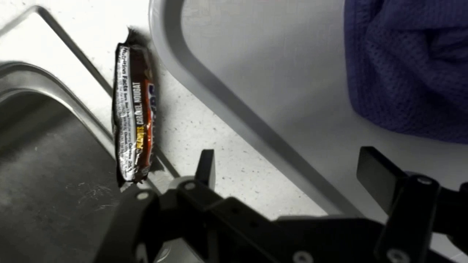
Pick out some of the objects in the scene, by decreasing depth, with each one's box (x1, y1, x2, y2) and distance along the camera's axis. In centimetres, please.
1. stainless steel sink: [0, 63, 120, 262], 45.2 cm
2. brown candy bar: [113, 30, 156, 186], 21.8 cm
3. purple cloth: [344, 0, 468, 144], 17.1 cm

